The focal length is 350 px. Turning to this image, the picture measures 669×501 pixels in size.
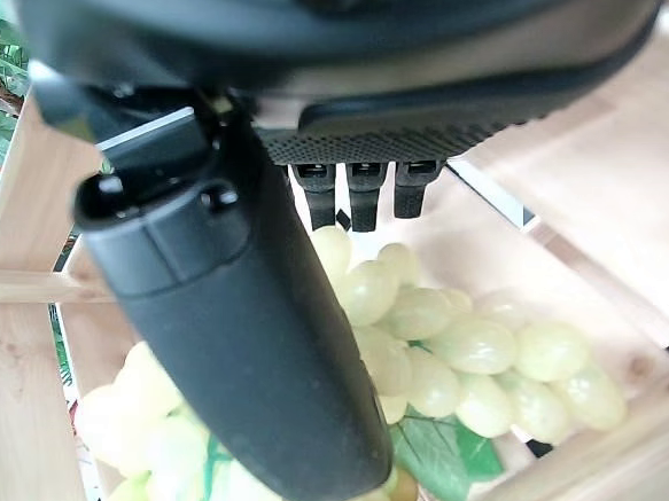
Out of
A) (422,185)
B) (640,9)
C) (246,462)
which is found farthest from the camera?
(422,185)

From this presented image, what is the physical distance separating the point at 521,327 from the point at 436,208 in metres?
0.083

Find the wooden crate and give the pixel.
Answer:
[598,204]

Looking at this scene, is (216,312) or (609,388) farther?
(609,388)

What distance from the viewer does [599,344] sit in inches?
6.19

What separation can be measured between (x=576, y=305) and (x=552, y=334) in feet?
0.082

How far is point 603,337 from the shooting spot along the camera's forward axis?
6.17 inches

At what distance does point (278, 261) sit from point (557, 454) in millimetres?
166

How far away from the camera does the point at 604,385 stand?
14.4cm

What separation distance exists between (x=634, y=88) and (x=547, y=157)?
39 millimetres

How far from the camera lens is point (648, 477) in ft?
0.424

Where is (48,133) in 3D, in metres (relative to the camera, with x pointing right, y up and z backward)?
(-0.156, 0.064, -0.183)

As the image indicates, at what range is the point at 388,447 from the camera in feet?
0.325

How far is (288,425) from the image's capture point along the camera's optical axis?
0.075 meters

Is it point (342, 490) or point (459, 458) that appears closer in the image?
point (342, 490)

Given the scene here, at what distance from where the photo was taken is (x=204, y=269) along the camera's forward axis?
0.056 metres

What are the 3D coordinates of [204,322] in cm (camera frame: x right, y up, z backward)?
(-2.3, -1.3, -6.1)

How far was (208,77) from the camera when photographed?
0.049 metres
